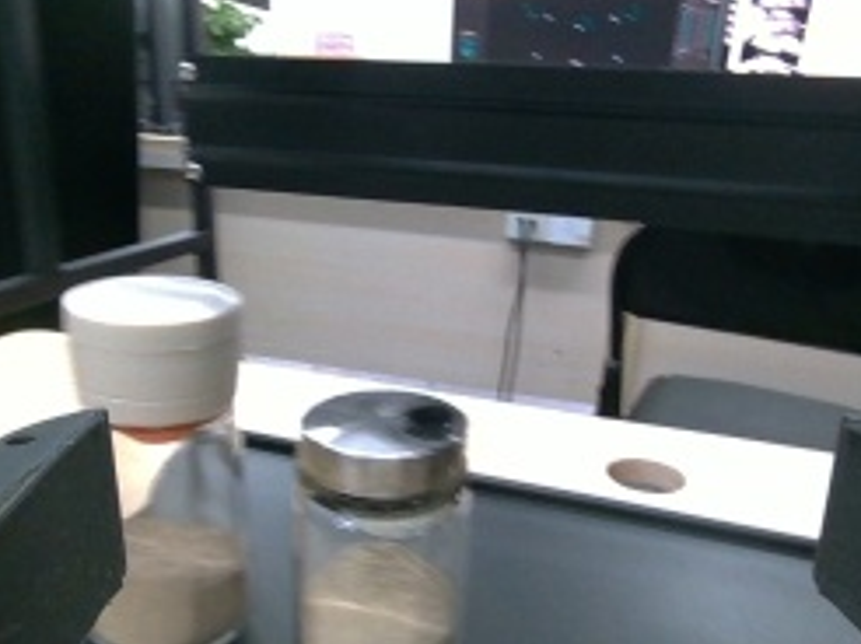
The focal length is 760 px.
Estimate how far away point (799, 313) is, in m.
0.943
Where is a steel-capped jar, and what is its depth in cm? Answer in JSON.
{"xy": [383, 561], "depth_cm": 23.1}
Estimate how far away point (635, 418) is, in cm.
118.1
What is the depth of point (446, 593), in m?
0.247
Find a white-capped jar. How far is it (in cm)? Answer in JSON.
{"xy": [155, 484], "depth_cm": 25.6}
